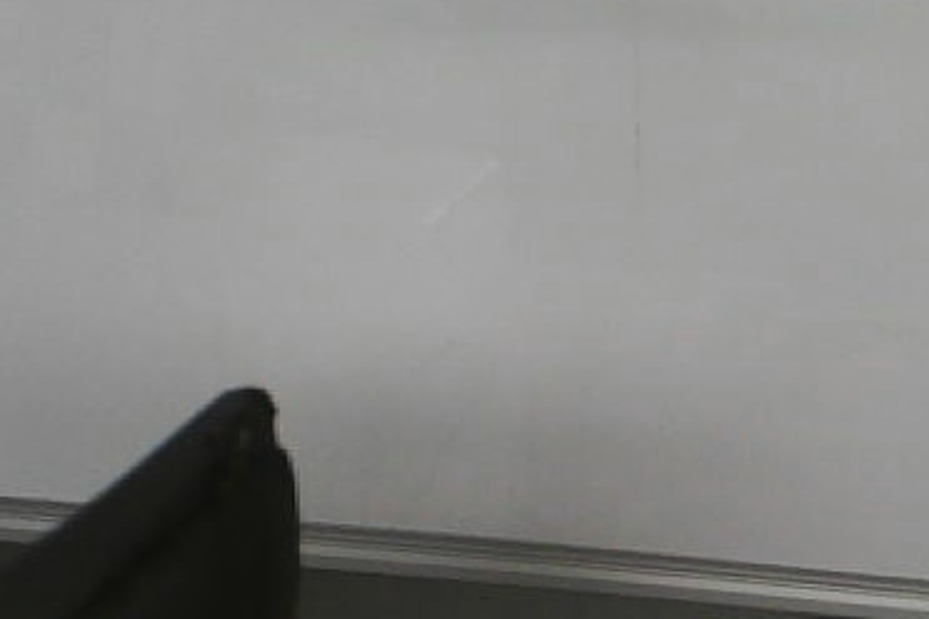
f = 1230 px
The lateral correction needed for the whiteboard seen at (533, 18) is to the left.
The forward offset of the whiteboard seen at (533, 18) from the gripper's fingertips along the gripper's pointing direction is 198 mm.
